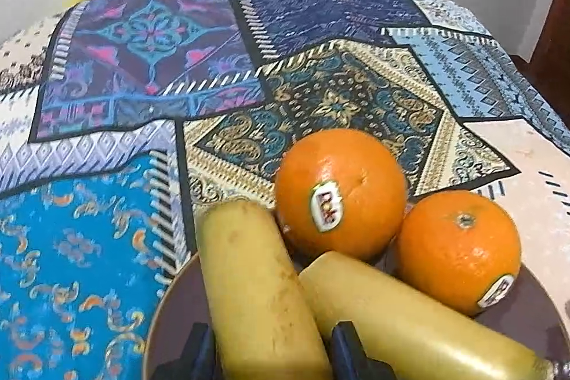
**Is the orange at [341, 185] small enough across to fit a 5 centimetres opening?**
No

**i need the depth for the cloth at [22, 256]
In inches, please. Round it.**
Somewhere near 7 inches.

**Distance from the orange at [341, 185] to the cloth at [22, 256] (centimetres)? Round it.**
Around 18 centimetres, point to point.

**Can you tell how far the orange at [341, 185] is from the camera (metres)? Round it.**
I'd say 0.15 metres.

